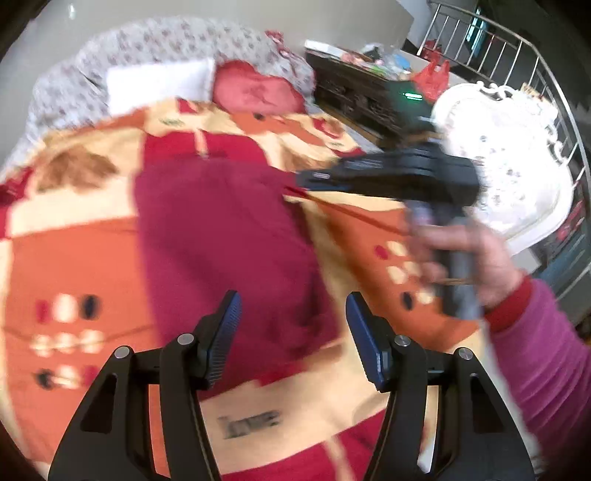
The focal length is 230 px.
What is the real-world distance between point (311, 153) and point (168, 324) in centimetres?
50.5

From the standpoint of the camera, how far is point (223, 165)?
0.263 m

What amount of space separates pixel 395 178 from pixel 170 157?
16.29 inches

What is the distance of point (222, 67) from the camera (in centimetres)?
68.2

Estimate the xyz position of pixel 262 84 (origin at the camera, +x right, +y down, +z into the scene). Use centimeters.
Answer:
(-12.2, -64.2, 75.9)

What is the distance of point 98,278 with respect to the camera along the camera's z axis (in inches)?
7.74

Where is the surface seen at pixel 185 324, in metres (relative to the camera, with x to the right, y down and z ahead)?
(-0.085, 0.066, 0.159)

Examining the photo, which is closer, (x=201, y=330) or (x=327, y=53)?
(x=201, y=330)

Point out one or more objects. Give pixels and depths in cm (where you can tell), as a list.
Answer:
- dark red garment [222, 241]
- white pillow [159, 81]: 52.9 cm
- metal railing [517, 56]
- white chair [510, 148]
- red cushion [255, 93]: 73.9 cm
- floral quilt [166, 41]

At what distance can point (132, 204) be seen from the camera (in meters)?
0.246

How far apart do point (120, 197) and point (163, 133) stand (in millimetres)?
239

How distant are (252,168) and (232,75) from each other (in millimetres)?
745

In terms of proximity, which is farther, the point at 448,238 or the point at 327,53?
the point at 327,53

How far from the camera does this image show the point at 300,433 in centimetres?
16.4

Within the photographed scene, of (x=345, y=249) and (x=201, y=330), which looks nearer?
(x=201, y=330)

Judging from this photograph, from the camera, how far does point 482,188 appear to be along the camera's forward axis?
0.119 metres

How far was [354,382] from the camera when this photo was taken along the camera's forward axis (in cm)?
21.0

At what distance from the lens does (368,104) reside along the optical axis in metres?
0.962
